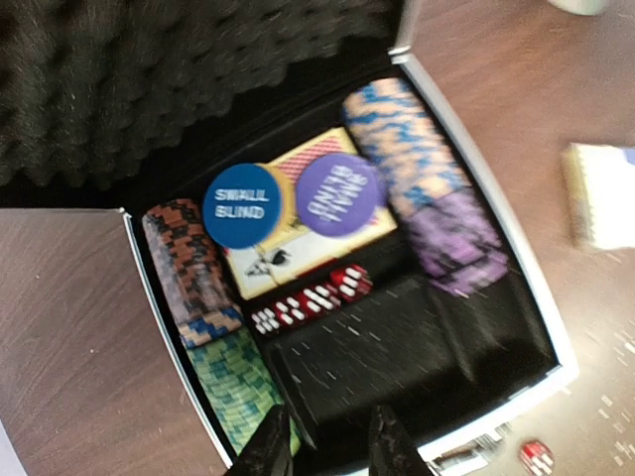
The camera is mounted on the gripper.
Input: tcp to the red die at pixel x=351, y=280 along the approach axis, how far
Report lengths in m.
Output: 0.091
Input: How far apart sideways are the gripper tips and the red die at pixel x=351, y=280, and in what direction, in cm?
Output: 1.2 right
